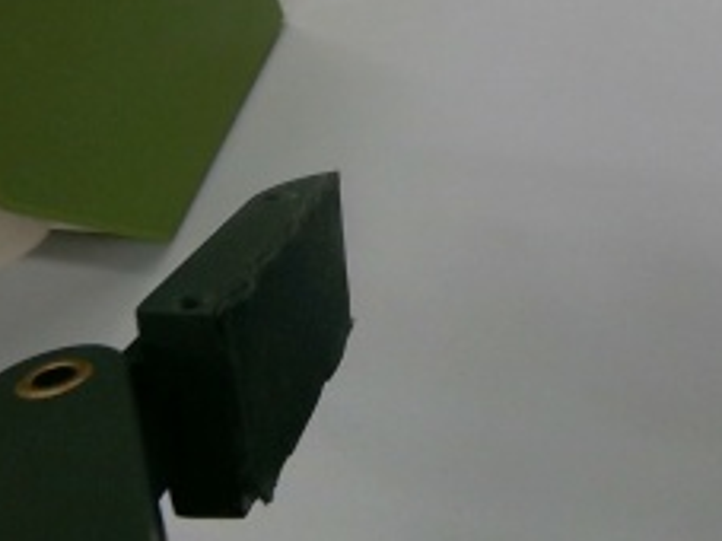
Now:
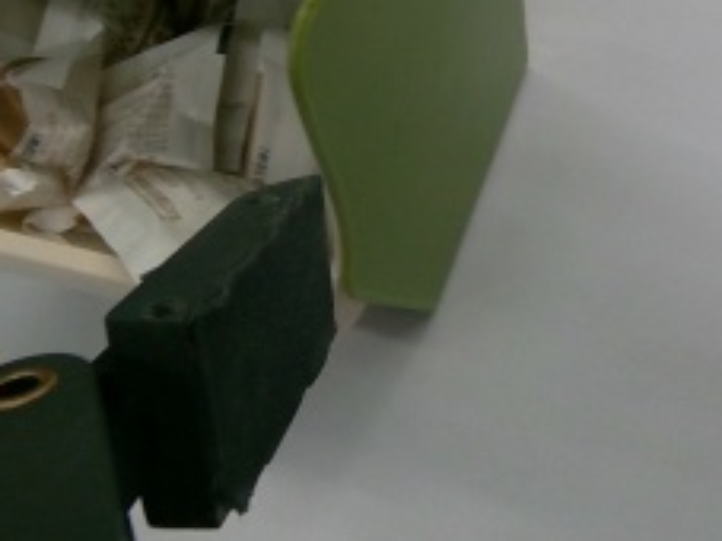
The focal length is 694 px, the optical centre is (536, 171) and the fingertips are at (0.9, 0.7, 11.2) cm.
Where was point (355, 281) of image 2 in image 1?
[0, 190]
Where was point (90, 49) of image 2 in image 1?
out of view
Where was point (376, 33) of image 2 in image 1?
out of view
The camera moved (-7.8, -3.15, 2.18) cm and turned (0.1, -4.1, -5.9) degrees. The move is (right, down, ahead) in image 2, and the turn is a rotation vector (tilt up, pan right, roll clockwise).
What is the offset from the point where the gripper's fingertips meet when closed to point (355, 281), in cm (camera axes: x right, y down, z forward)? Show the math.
Same point in image 1: (0, 190)
Lens distortion: small
Without the rotation = (0, 190) rotated by (-0.1, 4.1, 5.9) degrees = (76, 140)
Parallax in x = 76 - 355 = -279 px
Pixels from centre = 76 - 536 = -460 px
Depth = (focal length · move right - pixels from centre · move ahead) / parallax = (694 · (-7.8) - (-460) · 2.18) / (-279) = (-5413.2 - (-1002.8)) / (-279) = -4410.4 / (-279) = 15.8 cm
Right of the camera = (x - centre x) · depth / focal length = (355 - 536) · 15.8 / 694 = -4.1 cm
Down from the camera = (y - centre y) · depth / focal length = (281 - 171) · 15.8 / 694 = 2.5 cm
Offset = (right, down, depth) - fingertips = (-4.1, 2.5, 15.8) - (0.9, 0.7, 11.2) = (-5.0, 1.8, 4.6) cm
Between the fingers? no
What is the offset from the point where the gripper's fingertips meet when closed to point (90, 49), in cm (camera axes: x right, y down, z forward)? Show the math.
Same point in image 1: out of view, so can't triangulate
Depth ≈ 18.5 cm
Right of the camera = (x - centre x) · depth / focal length = (90 - 536) · 18.5 / 694 = -11.9 cm
Down from the camera = (y - centre y) · depth / focal length = (49 - 171) · 18.5 / 694 = -3.3 cm
Offset = (right, down, depth) - fingertips = (-11.9, -3.3, 18.5) - (0.9, 0.7, 11.2) = (-12.8, -4.0, 7.3) cm
Between the fingers? no
